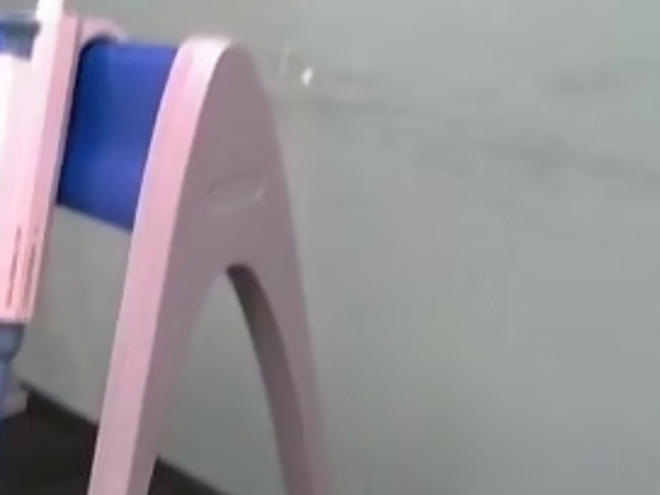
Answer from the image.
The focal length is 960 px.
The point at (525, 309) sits 70.6 cm from the camera.
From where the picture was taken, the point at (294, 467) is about 42.9 cm away.
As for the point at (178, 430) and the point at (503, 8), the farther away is the point at (178, 430).
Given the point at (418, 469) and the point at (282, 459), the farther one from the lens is the point at (418, 469).
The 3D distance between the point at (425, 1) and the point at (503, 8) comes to 6.1 cm.
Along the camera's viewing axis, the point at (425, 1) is 70.3 cm out.
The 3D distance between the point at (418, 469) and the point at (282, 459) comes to 39.2 cm.
